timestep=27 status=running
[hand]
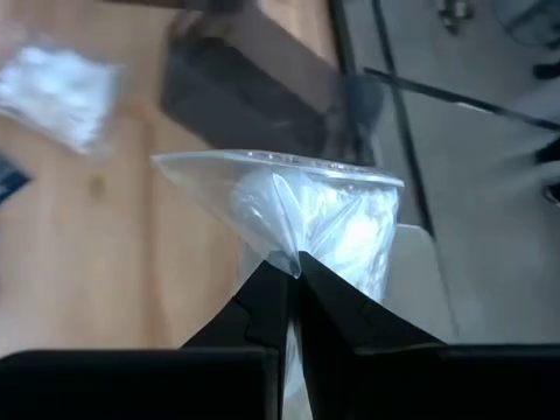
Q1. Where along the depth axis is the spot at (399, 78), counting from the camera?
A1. around 201.3 cm

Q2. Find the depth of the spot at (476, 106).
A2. around 228.1 cm

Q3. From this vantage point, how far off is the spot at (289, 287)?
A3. around 8.6 cm

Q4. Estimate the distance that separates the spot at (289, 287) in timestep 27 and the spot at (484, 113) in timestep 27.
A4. around 258.1 cm

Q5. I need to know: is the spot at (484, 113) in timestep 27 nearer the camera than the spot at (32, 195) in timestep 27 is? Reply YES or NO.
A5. NO

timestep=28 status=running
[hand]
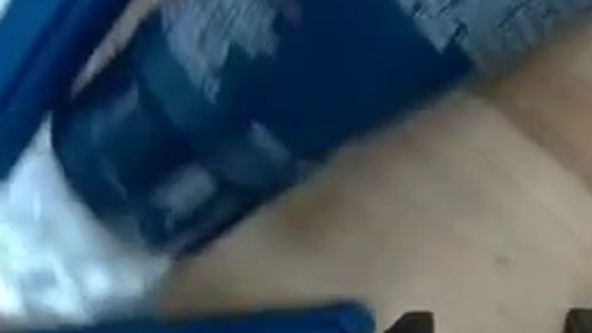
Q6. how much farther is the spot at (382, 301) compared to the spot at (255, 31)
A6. around 2.3 cm

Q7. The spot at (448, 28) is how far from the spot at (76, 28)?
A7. around 5.5 cm

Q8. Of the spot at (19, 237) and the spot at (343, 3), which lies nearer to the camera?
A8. the spot at (343, 3)

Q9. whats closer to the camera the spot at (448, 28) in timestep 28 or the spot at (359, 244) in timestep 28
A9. the spot at (448, 28) in timestep 28

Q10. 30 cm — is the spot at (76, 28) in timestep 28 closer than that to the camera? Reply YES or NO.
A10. YES

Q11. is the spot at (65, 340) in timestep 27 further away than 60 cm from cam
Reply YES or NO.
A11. NO

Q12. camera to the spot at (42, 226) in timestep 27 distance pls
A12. around 27.5 cm

